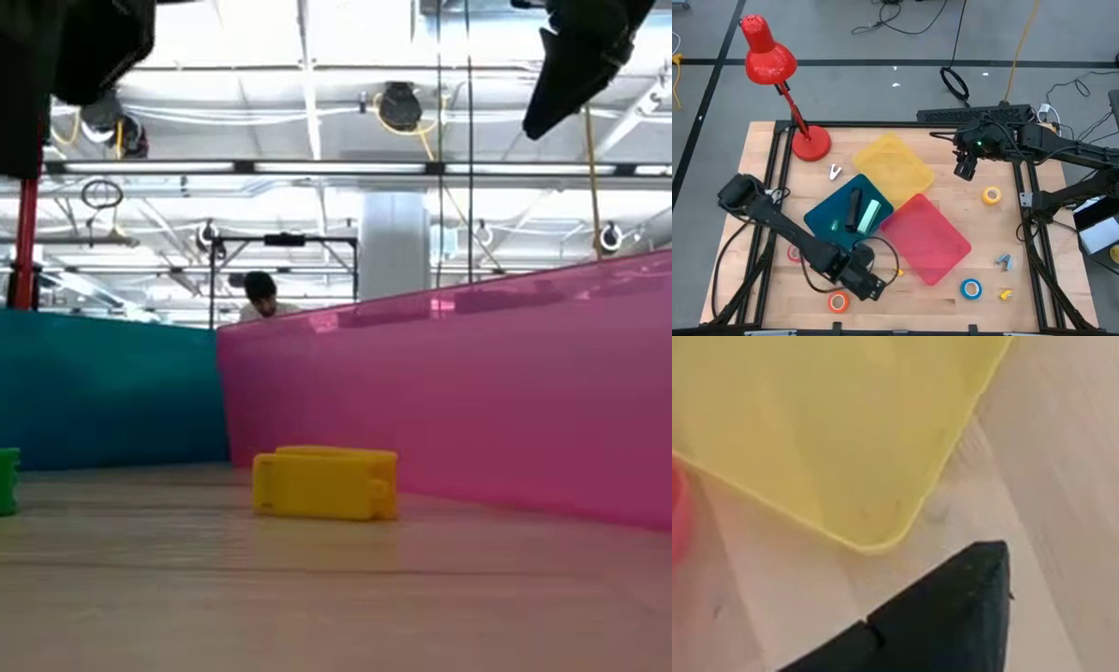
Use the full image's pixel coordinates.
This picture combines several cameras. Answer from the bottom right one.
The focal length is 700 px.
From the camera, how far is pixel (x=724, y=373)? Round it.
About 38cm.

Please give distance of pixel (x=1113, y=386) from pixel (x=677, y=424). Round it.
About 23cm.

Any idea how far pixel (x=874, y=388) is from pixel (x=842, y=507)? Round it.
About 7cm.

What depth does the camera see pixel (x=1113, y=386) at? Round it.
About 39cm.

